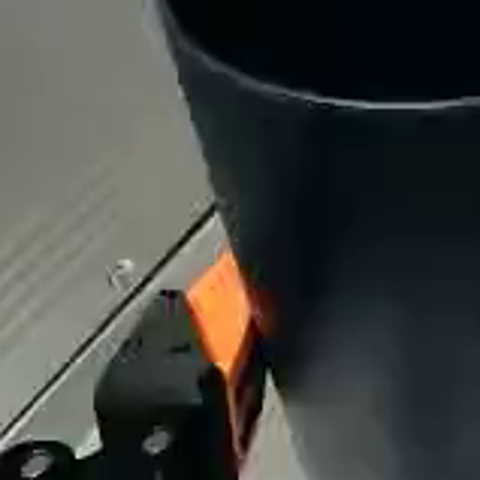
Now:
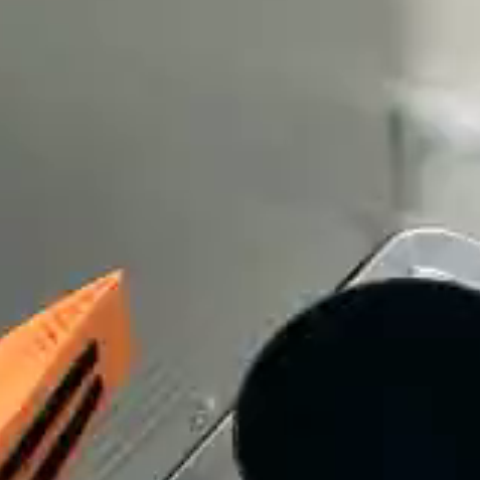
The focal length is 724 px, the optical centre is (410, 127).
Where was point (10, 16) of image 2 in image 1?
out of view
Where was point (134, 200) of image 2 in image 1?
out of view
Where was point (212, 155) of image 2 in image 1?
out of view
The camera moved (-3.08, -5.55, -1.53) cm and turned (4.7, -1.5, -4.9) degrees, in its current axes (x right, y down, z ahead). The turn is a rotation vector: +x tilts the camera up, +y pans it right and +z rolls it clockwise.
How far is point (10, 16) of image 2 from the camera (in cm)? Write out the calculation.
Same point in image 1: out of view, so can't triangulate
Estimated depth ~ 21.8 cm
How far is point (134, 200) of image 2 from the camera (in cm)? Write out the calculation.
Same point in image 1: out of view, so can't triangulate
Estimated depth ~ 27.9 cm
